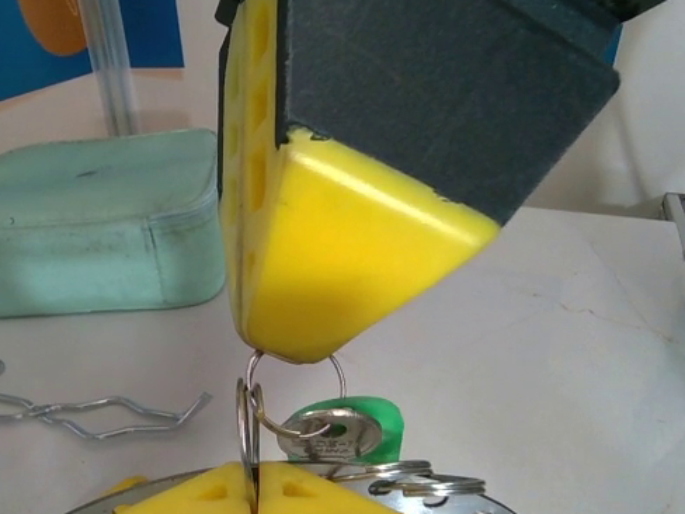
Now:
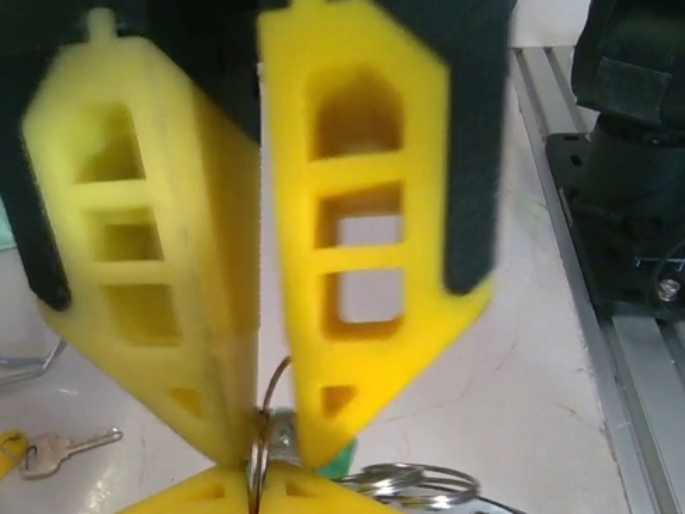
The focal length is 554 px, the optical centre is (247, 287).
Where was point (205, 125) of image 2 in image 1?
moved
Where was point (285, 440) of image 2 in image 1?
moved
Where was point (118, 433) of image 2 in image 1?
hidden
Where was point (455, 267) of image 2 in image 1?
moved
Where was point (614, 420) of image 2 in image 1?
out of view
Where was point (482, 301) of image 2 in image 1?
moved
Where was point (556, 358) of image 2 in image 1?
out of view
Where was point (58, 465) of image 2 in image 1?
out of view
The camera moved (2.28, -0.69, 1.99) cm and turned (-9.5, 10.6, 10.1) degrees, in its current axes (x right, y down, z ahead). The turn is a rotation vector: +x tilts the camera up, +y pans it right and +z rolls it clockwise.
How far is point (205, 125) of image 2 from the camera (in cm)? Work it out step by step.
In image 1: it moved, so can't triangulate
Depth by eye ≈ 7.4 cm
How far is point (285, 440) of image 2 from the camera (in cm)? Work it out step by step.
In image 1: it moved, so can't triangulate
Depth by eye ≈ 9.1 cm
